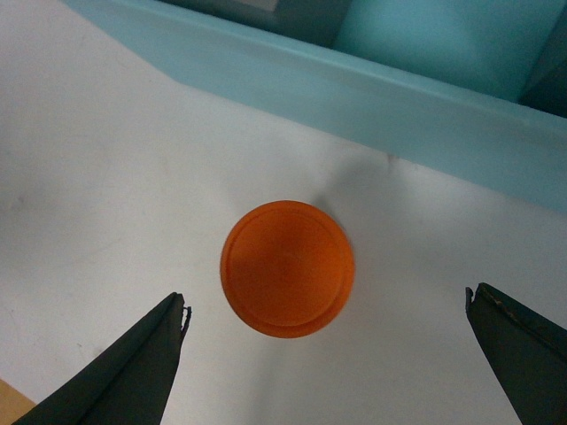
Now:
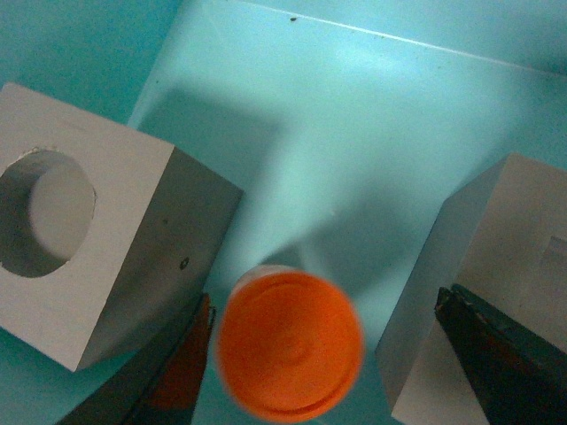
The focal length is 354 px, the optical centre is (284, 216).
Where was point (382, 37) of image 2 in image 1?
out of view
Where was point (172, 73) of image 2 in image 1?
out of view
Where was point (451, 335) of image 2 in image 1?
on the gripper
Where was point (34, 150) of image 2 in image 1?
out of view
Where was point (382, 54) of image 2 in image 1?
out of view
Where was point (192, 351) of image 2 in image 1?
on the gripper
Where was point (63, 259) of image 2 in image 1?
out of view
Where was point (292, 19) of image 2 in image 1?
out of view
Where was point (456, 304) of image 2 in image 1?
on the gripper
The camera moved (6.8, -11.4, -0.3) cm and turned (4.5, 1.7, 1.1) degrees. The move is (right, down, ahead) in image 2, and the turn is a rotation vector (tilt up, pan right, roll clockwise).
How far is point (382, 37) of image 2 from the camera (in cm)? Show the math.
Same point in image 1: out of view, so can't triangulate
Estimated depth ≈ 21.6 cm
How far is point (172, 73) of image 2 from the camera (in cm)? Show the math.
Same point in image 1: out of view, so can't triangulate
Estimated depth ≈ 24.4 cm
